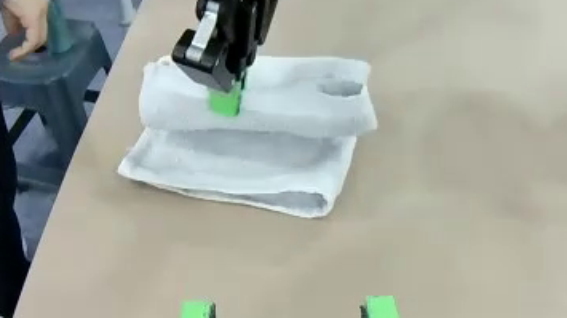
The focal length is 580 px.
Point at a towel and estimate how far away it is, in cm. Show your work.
Pixel: (281, 155)
Opposite edges: (140, 105), (355, 143)
Span in the image = sqrt((355 - 140)^2 + (143 - 105)^2) = 218 px
Real span ≈ 19.1 cm
Depth = focal length * real span / span in the image = 580 * 19.1 / 218 = 50.8 cm
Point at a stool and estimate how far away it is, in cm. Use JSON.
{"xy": [43, 83], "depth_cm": 126.3}
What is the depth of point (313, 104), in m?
0.490
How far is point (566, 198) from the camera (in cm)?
48.7
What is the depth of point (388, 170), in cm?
50.1
